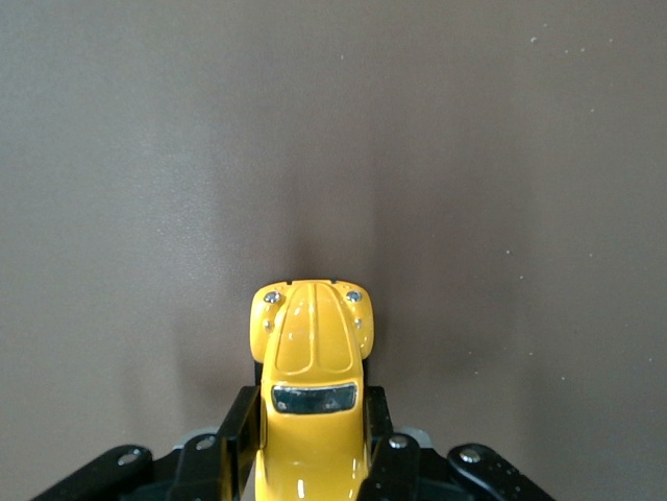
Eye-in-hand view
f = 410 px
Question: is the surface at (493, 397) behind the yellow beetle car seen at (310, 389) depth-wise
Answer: yes

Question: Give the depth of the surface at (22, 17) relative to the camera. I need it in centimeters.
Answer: 14.7 centimeters

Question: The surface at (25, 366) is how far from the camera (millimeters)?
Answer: 156 millimeters

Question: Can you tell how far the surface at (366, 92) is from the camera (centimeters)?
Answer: 16.3 centimeters

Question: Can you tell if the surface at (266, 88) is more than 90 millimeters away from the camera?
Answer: yes

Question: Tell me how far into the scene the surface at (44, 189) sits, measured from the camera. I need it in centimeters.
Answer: 15.2 centimeters

